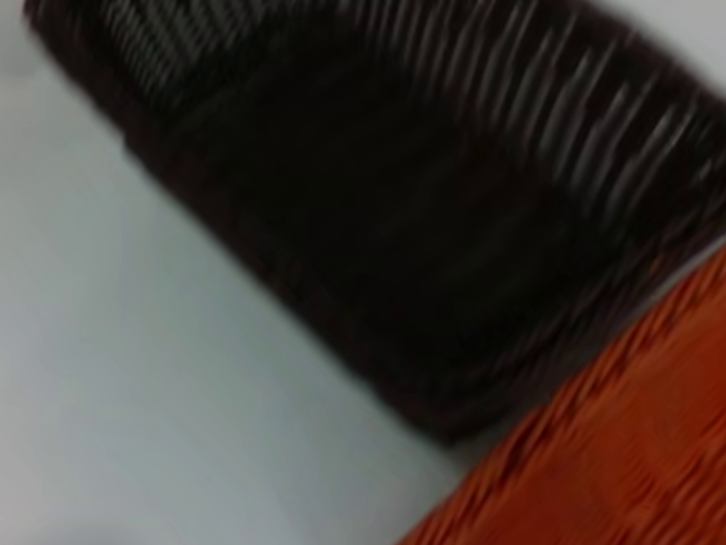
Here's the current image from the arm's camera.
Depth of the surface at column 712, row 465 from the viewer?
Roughly 36.9 centimeters from the viewpoint.
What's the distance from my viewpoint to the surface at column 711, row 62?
51.5 centimeters from the camera.
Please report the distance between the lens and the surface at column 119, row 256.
I'd estimate 45.5 centimeters.
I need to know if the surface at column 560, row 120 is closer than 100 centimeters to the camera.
Yes
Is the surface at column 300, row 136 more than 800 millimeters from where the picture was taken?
No
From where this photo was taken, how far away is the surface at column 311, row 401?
About 41.0 centimeters from the camera.
